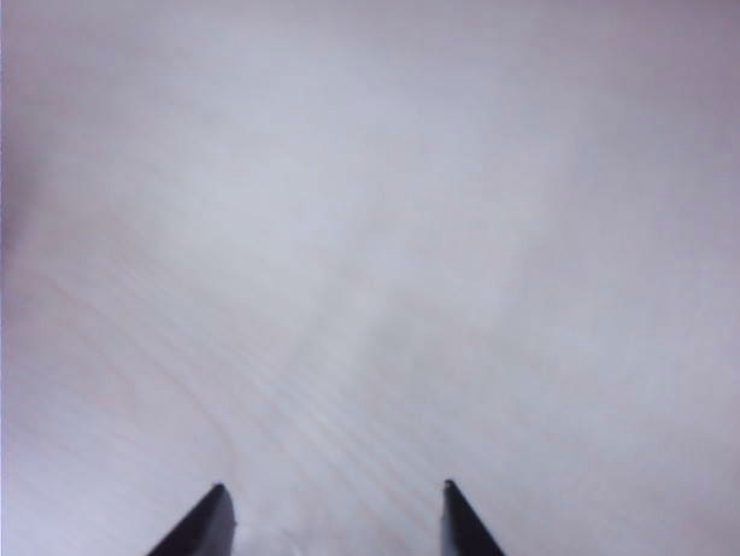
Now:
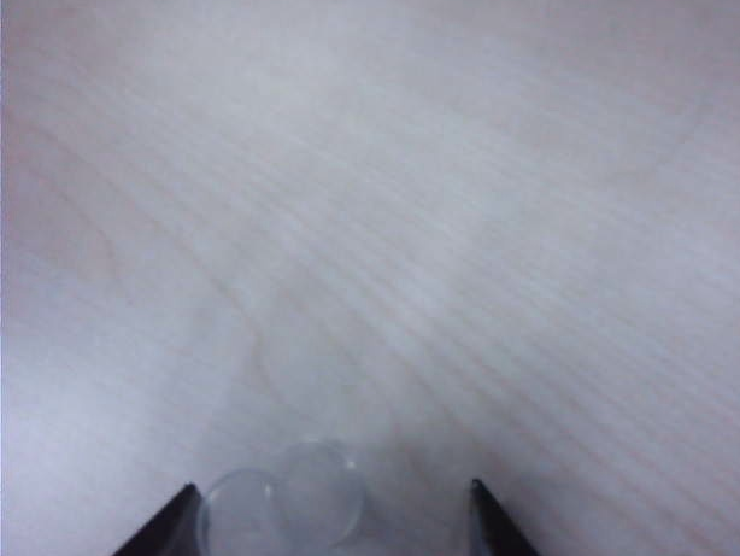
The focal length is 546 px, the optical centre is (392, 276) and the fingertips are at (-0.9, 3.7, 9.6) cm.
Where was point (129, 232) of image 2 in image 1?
[146, 376]
